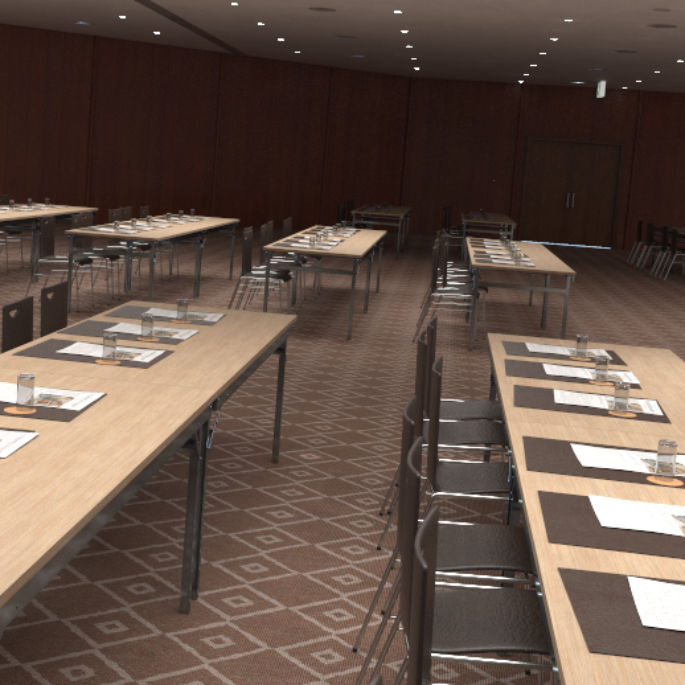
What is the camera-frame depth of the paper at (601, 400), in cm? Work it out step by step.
Opposite edges: (553, 396), (661, 409)
True size across the view ≈ 42.4 cm
Apparent size = √((661 − 553)² + (409 − 396)²) = 109 px
Focal length ≈ 1170 px
Distance = focal length × true size ÷ apparent size = 1170 × 42.4 ÷ 109 = 455.1 cm
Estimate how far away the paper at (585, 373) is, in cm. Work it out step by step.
Opposite edges: (543, 368), (636, 378)
True size across the view ≈ 42.2 cm
Apparent size = √((636 − 543)² + (378 − 368)²) = 94 px
Distance = focal length × true size ÷ apparent size = 1170 × 42.2 ÷ 94 = 525.3 cm
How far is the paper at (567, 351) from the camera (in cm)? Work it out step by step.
Opposite edges: (525, 347), (610, 354)
True size across the view ≈ 42.7 cm
Apparent size = √((610 − 525)² + (354 − 347)²) = 85 px
Distance = focal length × true size ÷ apparent size = 1170 × 42.7 ÷ 85 = 587.8 cm
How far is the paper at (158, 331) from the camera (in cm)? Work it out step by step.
Opposite edges: (110, 326), (193, 335)
True size across the view ≈ 39.8 cm
Apparent size = √((193 − 110)² + (335 − 326)²) = 83 px
Distance = focal length × true size ÷ apparent size = 1170 × 39.8 ÷ 83 = 561.0 cm
